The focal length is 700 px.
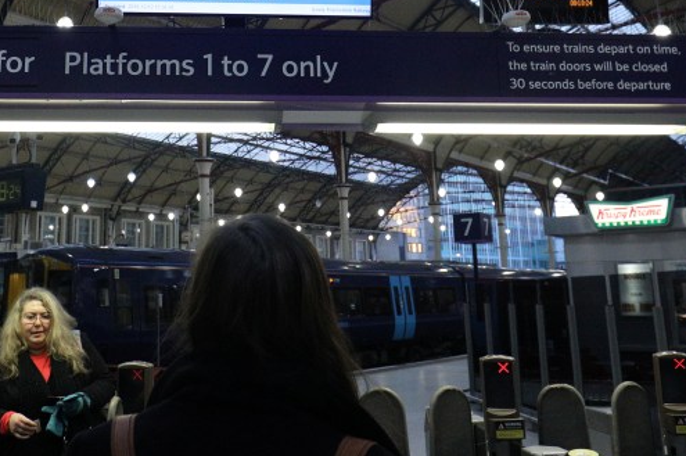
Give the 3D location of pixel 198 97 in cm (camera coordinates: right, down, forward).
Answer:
(-70, -63, 326)

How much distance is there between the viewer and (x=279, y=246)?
113cm

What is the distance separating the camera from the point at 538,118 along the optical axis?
12.4ft

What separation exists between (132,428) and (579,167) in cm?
4506

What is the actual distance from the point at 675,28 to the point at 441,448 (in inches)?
110

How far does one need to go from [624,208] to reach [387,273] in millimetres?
7074

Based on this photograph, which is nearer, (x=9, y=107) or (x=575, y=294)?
(x=9, y=107)

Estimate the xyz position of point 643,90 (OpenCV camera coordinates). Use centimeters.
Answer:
(145, -69, 364)

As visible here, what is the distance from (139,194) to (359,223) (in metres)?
19.8

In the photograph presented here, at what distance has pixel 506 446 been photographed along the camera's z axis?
4070 millimetres

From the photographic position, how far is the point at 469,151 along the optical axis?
3367 centimetres

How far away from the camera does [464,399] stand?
14.1ft

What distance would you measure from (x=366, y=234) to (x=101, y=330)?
1487 inches

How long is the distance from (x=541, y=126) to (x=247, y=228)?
9.88ft

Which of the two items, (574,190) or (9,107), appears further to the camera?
(574,190)

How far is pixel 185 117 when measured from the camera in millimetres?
3439

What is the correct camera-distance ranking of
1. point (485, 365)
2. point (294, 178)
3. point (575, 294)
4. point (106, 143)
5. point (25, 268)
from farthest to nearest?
point (294, 178)
point (106, 143)
point (25, 268)
point (575, 294)
point (485, 365)

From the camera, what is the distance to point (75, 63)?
3138 millimetres

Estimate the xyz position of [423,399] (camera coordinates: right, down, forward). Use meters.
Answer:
(0.96, 2.13, 9.14)

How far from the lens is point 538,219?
51425 mm

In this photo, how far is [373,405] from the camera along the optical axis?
3851 mm

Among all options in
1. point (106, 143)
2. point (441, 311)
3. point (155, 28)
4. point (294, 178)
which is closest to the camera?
point (155, 28)

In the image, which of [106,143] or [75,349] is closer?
[75,349]
